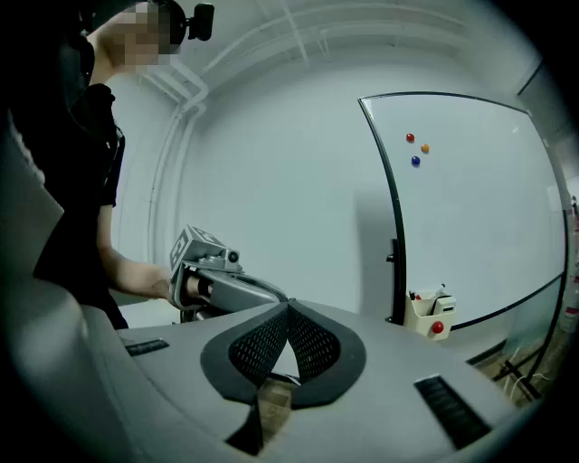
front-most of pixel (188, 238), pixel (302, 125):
Pixel (188, 238).
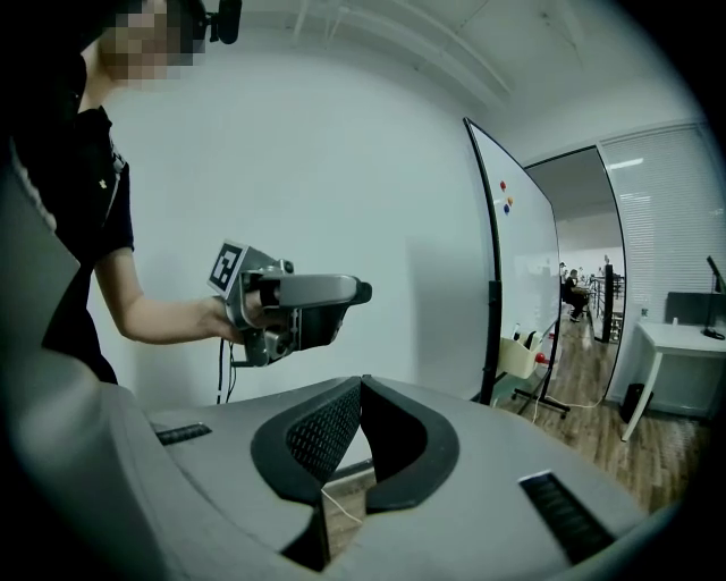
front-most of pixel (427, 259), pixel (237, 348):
Pixel (237, 348).
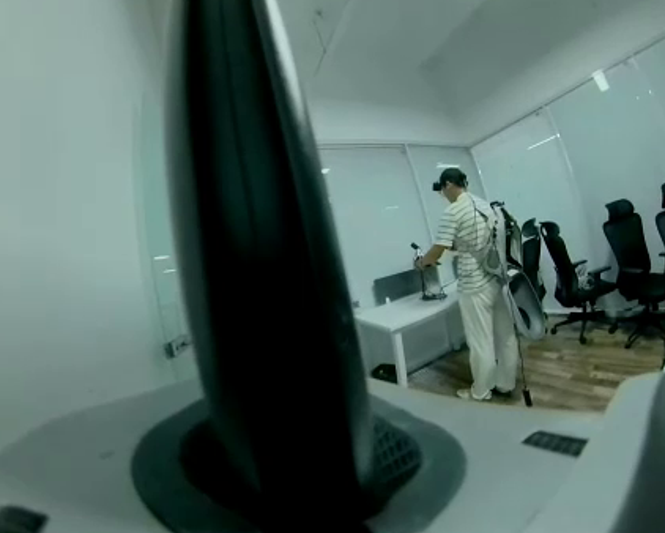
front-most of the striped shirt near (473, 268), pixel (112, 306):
Pixel (112, 306).
